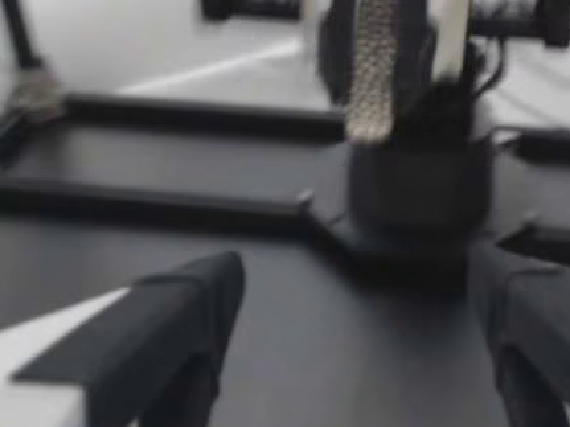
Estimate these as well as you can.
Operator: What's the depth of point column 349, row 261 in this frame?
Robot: 659 millimetres
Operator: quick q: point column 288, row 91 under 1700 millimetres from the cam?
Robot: yes
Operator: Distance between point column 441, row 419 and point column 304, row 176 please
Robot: 307 millimetres
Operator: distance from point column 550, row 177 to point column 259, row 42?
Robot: 406 millimetres
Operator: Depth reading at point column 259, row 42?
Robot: 996 millimetres
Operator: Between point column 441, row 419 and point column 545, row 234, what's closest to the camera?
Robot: point column 441, row 419
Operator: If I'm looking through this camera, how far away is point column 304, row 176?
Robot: 773 millimetres
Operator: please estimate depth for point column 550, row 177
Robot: 739 millimetres
